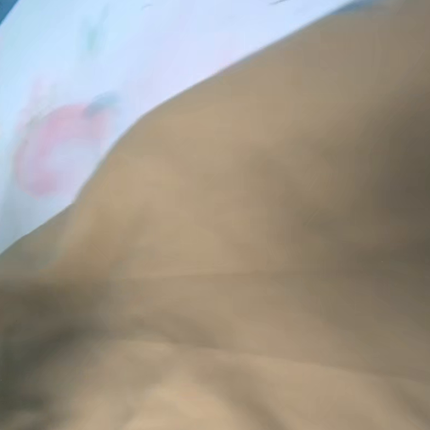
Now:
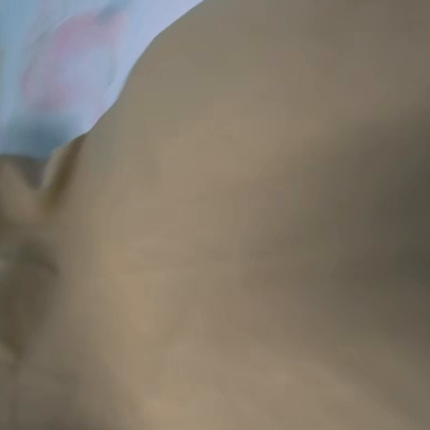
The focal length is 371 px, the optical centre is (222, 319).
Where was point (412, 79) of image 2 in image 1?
[380, 235]
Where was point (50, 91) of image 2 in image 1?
[39, 175]
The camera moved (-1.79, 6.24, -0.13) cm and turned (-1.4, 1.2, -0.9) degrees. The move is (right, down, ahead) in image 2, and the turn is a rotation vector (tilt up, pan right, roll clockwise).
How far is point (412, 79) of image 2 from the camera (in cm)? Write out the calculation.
Match in image 1: (380, 235)
Lens distortion: small, but non-square pixels can throw off triangulation
Estimated depth ~ 16.4 cm
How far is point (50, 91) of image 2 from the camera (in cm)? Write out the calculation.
Match in image 1: (39, 175)
Lens distortion: small, but non-square pixels can throw off triangulation
Estimated depth ~ 36.0 cm
